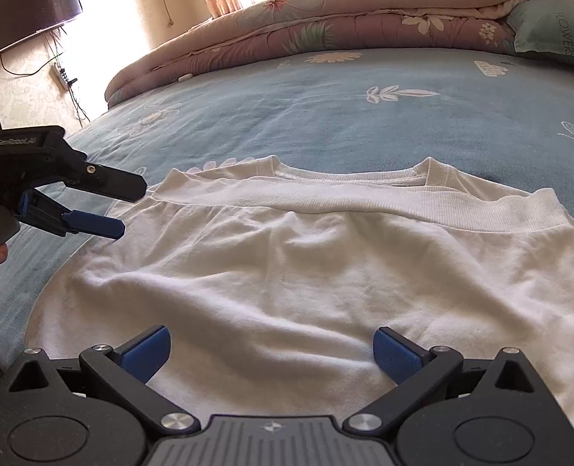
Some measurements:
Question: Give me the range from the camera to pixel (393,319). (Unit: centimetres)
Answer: It's about 14.9 centimetres away.

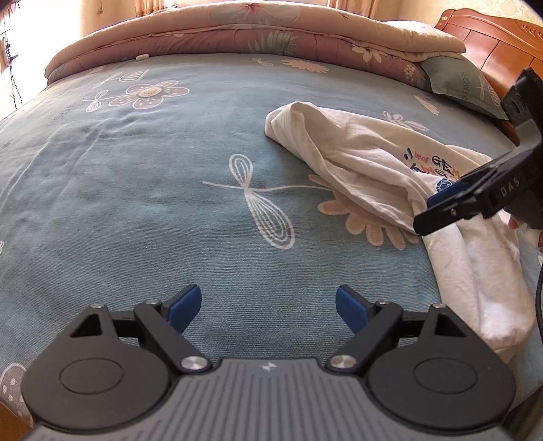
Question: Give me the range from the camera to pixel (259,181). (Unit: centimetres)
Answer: It's about 26.9 centimetres away.

